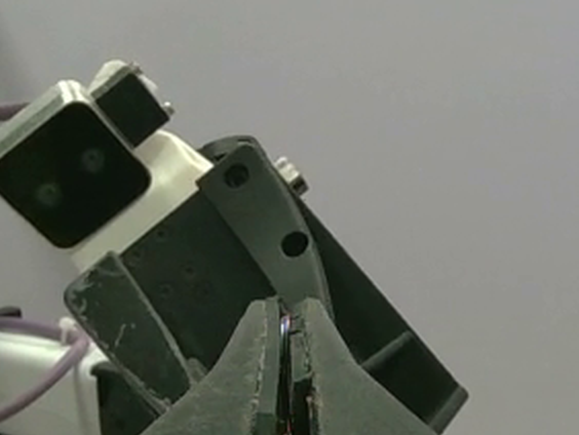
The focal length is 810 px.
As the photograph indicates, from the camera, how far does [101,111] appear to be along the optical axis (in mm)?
267

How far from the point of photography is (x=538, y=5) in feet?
2.277

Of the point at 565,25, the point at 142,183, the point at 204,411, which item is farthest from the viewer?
the point at 565,25

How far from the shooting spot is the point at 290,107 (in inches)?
28.21

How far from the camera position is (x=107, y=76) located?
0.904 ft

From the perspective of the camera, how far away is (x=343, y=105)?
0.714 metres

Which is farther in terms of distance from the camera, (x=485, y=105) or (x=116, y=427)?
(x=485, y=105)

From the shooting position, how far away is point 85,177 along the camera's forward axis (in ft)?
0.866

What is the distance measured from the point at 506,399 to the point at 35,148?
58.2cm

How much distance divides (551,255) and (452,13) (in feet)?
0.759

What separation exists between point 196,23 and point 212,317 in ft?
1.686

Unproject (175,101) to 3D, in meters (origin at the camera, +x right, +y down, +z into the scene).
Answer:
(-0.101, -0.103, 0.722)

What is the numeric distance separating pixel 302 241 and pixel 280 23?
1.684 feet

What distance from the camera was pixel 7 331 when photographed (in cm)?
48.4

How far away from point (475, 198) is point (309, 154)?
0.501 feet

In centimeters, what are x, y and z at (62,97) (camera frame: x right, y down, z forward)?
(-7.2, -3.8, 25.8)

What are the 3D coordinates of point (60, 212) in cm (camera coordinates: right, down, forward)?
(-7.5, -0.2, 26.5)

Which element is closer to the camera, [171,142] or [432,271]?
[171,142]

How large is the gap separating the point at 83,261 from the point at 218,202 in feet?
0.202

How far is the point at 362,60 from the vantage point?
70.8cm

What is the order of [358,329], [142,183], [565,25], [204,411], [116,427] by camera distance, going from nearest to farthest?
[204,411] < [358,329] < [142,183] < [116,427] < [565,25]

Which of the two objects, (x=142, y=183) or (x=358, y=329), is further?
(x=142, y=183)

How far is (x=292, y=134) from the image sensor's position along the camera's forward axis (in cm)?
71.9
